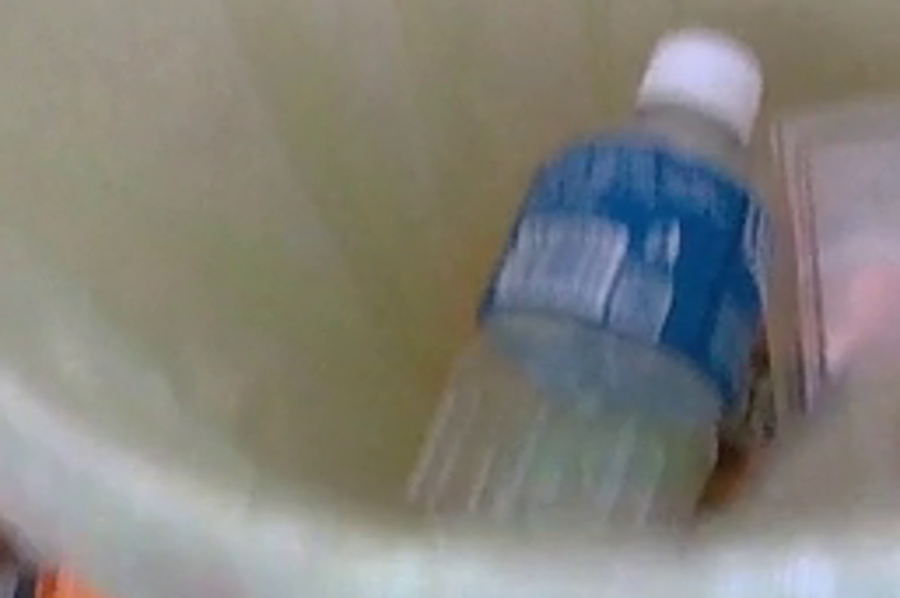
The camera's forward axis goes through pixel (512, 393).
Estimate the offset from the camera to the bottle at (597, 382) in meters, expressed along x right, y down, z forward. (0.019, -0.002, 0.310)
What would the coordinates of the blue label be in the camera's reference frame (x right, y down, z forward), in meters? (0.027, -0.034, 0.305)
